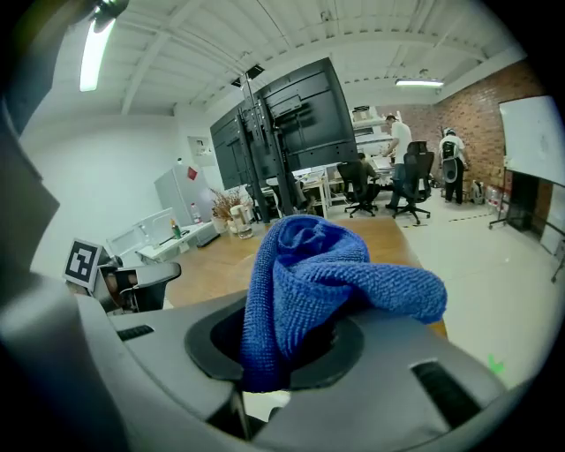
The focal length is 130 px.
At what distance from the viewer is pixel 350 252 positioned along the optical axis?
0.290ft

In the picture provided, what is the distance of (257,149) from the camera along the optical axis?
89.3cm

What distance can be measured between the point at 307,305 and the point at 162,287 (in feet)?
0.79

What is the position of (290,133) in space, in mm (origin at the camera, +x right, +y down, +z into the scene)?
(71, -590, 763)

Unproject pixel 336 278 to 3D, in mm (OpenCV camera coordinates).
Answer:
(31, 29, 67)

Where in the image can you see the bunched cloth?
[305,266]

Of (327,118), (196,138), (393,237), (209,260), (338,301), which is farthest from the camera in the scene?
(196,138)

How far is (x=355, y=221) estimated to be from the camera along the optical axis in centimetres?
51.5

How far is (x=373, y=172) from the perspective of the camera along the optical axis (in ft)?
6.39

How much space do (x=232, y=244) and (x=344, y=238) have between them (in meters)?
0.59

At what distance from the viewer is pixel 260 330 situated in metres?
0.06

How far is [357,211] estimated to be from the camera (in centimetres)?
243.3

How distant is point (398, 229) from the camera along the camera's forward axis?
36.7cm

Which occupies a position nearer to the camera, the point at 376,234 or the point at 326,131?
the point at 376,234

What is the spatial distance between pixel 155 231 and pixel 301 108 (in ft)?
4.63

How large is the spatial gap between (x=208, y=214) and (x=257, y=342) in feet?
6.58

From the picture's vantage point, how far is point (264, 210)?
967 millimetres

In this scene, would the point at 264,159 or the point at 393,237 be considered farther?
the point at 264,159
